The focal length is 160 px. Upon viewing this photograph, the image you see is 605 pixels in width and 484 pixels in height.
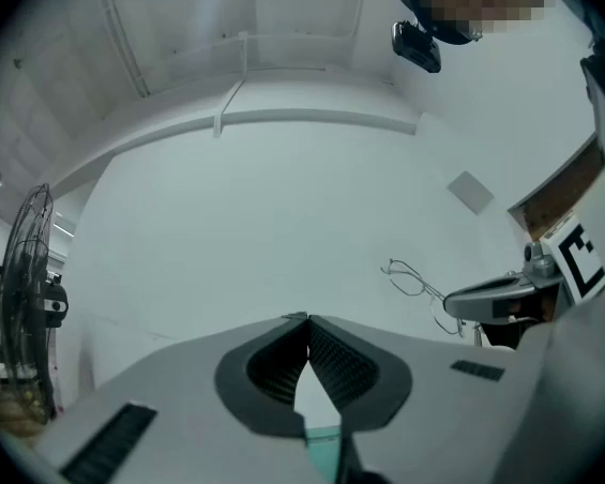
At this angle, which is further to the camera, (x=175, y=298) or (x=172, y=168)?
(x=172, y=168)

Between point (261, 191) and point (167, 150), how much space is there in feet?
2.376

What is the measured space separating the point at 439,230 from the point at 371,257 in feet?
1.168

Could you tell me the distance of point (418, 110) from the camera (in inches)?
35.37

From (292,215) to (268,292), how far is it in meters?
0.258

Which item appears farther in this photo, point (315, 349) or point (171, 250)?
point (171, 250)

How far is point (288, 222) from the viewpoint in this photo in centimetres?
52.2

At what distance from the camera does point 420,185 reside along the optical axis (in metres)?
0.629

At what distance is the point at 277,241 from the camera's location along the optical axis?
495mm

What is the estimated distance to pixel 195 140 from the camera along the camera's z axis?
2.369ft

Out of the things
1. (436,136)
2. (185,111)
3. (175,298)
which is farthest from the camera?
(185,111)

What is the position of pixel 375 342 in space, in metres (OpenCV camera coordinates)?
(0.032, 0.044, 0.061)

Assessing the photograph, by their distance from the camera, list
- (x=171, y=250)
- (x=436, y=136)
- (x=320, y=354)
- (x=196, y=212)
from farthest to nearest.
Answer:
(x=436, y=136), (x=196, y=212), (x=171, y=250), (x=320, y=354)

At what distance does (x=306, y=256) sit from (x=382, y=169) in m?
0.541

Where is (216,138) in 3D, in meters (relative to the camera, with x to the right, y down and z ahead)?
(-0.460, -0.549, 0.720)

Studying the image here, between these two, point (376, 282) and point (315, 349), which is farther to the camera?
point (376, 282)

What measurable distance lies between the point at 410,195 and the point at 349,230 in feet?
1.171

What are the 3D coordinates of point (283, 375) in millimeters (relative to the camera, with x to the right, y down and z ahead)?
(-11, 70, 71)

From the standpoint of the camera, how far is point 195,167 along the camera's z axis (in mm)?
629

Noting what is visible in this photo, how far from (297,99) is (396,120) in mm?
643

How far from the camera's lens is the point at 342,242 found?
0.499 meters

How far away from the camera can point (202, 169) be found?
2.042 ft

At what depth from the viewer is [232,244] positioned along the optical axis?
1.595ft
